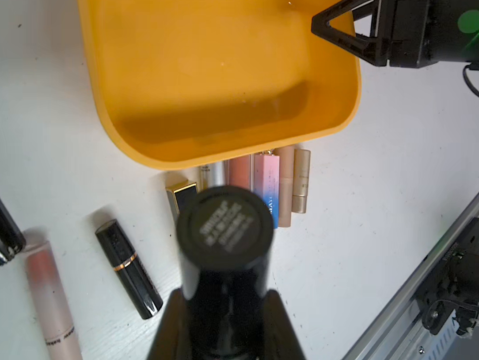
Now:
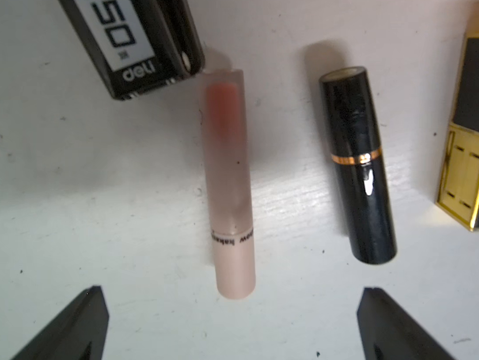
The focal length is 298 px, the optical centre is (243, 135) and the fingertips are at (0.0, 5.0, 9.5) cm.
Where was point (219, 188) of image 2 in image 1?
[44, 310]
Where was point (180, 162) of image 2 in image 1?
[17, 306]
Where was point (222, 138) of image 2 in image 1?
[41, 281]
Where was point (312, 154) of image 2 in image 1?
[104, 270]
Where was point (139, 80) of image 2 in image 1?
out of view
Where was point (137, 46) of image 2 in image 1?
out of view
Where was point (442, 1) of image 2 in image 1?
[151, 176]
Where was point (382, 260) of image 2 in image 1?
[155, 311]
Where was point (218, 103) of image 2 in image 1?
[36, 264]
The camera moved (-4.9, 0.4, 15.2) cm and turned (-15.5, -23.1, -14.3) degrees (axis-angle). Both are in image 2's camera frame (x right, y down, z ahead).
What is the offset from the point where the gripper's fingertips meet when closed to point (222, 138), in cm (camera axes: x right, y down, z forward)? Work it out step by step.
In image 1: (41, 281)
Lens distortion: small
Corrected for the turn = (41, 281) rotated by (15.5, 23.1, 14.3) degrees = (178, 147)
Disparity in x = 178 - 222 = -44 px
Pixels from centre = 178 - 243 = -65 px
Depth = (focal length * move right - pixels from centre * move ahead) / disparity = (298 * (-4.9) - (-65) * 15.2) / (-44) = (-1460.2 - (-988)) / (-44) = -472.2 / (-44) = 10.7 cm
Right of the camera = (x - centre x) * depth / focal length = (222 - 243) * 10.7 / 298 = -0.8 cm
Down from the camera = (y - centre y) * depth / focal length = (138 - 135) * 10.7 / 298 = 0.1 cm
From the fingertips = (right, down, depth) - fingertips = (-0.8, 0.1, 10.7) - (0.0, 5.0, 9.5) = (-0.8, -4.9, 1.2) cm
Would the fingertips close on that exact spot? no
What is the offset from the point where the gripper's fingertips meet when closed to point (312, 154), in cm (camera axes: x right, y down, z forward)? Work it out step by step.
In image 1: (104, 270)
Lens distortion: small
Corrected for the turn = (104, 270) rotated by (15.5, 23.1, 14.3) degrees = (222, 155)
Disparity in x = 222 - 312 = -90 px
Pixels from centre = 222 - 243 = -21 px
Depth = (focal length * move right - pixels from centre * move ahead) / disparity = (298 * (-4.9) - (-21) * 15.2) / (-90) = (-1460.2 - (-319.2)) / (-90) = -1141 / (-90) = 12.7 cm
Right of the camera = (x - centre x) * depth / focal length = (312 - 243) * 12.7 / 298 = 2.9 cm
Down from the camera = (y - centre y) * depth / focal length = (154 - 135) * 12.7 / 298 = 0.8 cm
From the fingertips = (right, down, depth) - fingertips = (2.9, 0.8, 12.7) - (0.0, 5.0, 9.5) = (2.9, -4.2, 3.2) cm
Would the fingertips close on that exact spot? no
